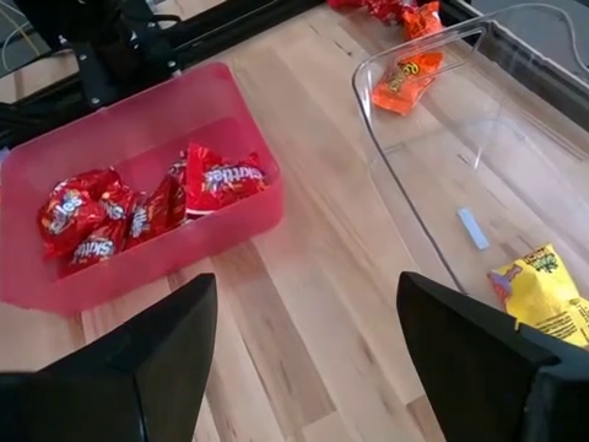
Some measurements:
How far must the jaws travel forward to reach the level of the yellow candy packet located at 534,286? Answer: 146 mm.
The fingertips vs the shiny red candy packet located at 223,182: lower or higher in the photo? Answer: Lower.
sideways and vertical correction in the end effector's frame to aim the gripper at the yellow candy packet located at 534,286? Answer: 169 mm right; 84 mm down.
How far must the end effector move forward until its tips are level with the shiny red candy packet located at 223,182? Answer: 278 mm.
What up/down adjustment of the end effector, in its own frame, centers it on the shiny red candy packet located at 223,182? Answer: 45 mm down.
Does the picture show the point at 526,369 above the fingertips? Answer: No.
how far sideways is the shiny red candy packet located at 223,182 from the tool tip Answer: 62 mm left.
